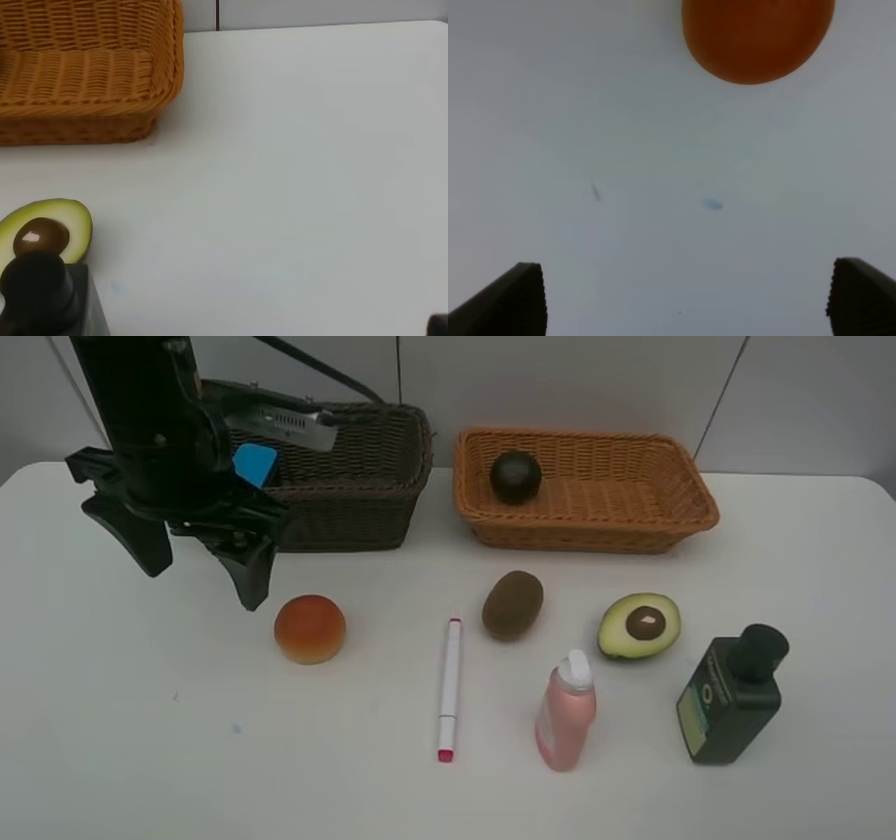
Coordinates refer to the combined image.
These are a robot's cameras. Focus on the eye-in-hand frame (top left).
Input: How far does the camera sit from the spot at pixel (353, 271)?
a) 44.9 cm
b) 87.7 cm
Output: a
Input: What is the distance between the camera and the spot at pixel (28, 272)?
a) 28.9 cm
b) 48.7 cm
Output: a
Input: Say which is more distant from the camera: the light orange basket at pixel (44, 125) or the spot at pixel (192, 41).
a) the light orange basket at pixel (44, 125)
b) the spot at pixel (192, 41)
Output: b
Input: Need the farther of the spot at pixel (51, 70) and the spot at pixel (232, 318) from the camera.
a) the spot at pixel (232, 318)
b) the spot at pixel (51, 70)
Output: b
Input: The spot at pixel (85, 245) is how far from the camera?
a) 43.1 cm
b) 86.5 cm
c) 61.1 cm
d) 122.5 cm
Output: a
